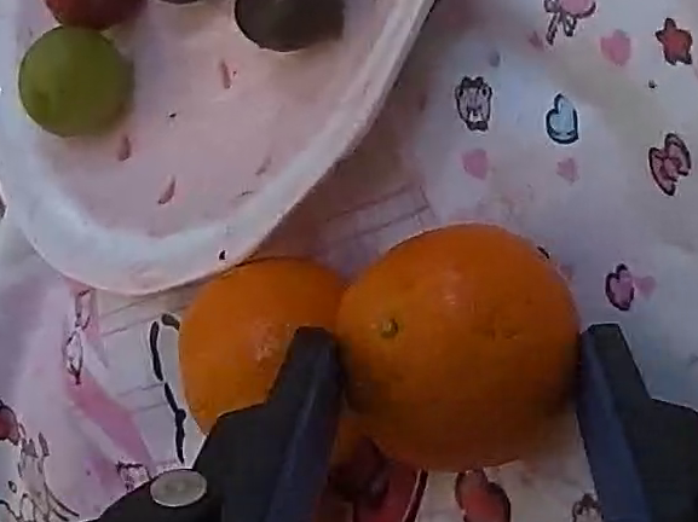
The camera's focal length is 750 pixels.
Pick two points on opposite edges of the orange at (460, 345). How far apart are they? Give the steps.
Physical size ≈ 4.0 cm
Edges: (440, 229), (481, 467)
Size in the image = √((481 - 440)² + (467 - 229)²) = 242 px
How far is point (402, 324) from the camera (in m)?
0.113
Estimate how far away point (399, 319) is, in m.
0.113
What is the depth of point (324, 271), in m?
0.143
